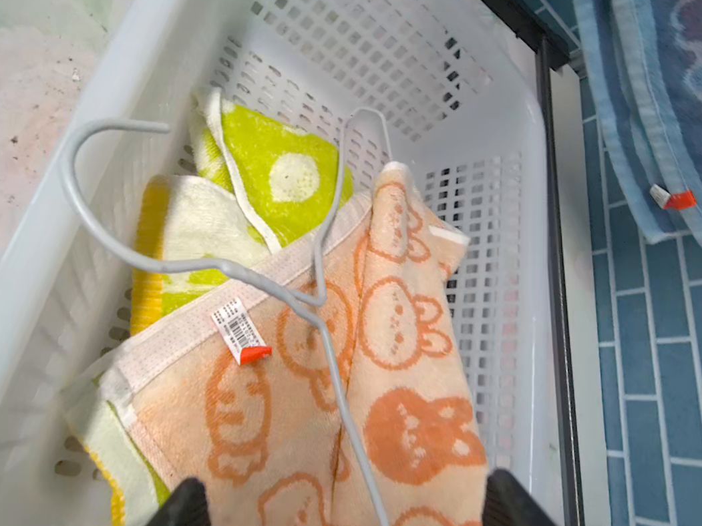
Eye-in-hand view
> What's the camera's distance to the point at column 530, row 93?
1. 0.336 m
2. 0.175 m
1. 0.336 m
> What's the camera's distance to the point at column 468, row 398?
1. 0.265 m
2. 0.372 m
1. 0.265 m
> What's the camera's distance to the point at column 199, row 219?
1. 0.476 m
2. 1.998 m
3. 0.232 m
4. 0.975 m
3. 0.232 m
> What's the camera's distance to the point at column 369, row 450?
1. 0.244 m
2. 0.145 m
1. 0.244 m
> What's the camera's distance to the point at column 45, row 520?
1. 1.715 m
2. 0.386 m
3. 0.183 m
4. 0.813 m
3. 0.183 m
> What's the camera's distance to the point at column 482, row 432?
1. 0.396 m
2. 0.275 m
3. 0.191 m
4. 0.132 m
2. 0.275 m
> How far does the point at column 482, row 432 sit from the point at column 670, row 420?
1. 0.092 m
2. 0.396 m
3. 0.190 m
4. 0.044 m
2. 0.396 m
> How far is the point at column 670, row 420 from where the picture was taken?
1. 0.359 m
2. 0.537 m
2. 0.537 m
